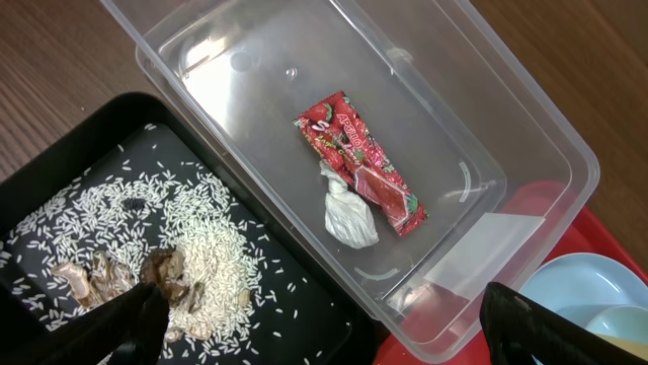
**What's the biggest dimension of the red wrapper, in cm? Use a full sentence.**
The longest visible dimension of the red wrapper is 13.4 centimetres.

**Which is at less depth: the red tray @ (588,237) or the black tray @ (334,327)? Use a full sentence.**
The nearer to the camera, of the red tray @ (588,237) and the black tray @ (334,327), is the black tray.

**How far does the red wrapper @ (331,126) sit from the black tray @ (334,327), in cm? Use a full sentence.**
The segment joining the black tray @ (334,327) and the red wrapper @ (331,126) has a length of 17.1 centimetres.

